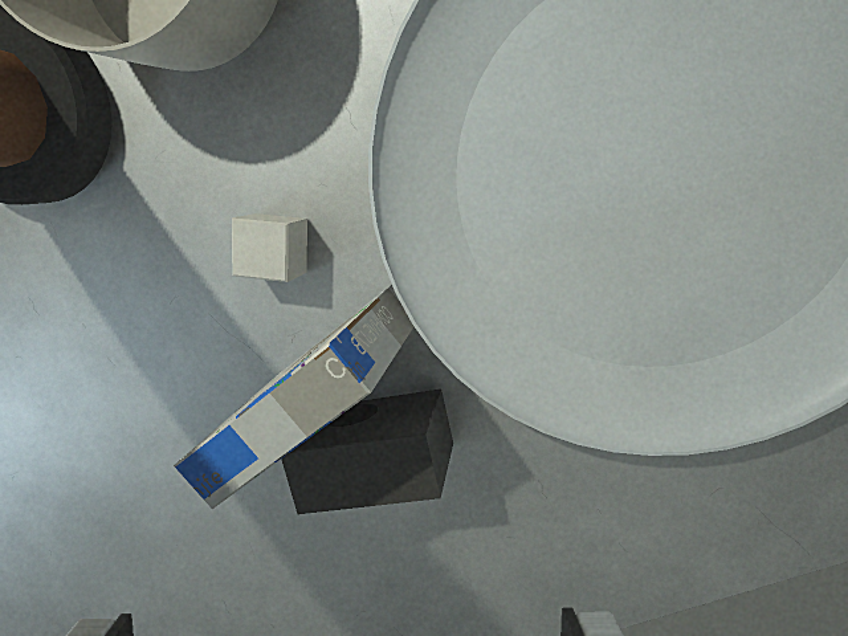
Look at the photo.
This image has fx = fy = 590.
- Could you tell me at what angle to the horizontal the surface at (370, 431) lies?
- 90°
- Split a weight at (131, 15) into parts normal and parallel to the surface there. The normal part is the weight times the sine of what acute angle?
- 90°
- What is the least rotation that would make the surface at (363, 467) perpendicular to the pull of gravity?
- 0°
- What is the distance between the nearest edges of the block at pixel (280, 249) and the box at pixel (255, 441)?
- 31 millimetres
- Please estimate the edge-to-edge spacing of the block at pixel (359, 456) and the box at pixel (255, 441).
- 5 millimetres
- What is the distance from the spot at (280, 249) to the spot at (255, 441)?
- 95 millimetres
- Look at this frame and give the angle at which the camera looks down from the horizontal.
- 73°
